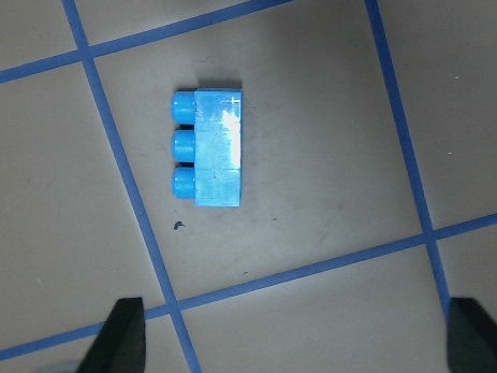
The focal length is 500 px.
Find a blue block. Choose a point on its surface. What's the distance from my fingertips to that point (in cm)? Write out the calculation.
Where the fingertips would meet: pixel (298, 306), depth ≈ 16.0 cm
Blue block: pixel (210, 146), depth ≈ 38.2 cm
Forward = object depth - fingertip depth = 38.2 - 16.0 = 22.2 cm
Right of the fingertips ≈ -5.1 cm
Down from the fingertips ≈ -4.2 cm
Straight-line distance = √(forward² + right² + down²) = √(22.2² + (-5.1)² + (-4.2)²) = 23.2 cm
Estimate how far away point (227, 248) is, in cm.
42.5
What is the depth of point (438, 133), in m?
0.411
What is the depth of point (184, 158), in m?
0.393
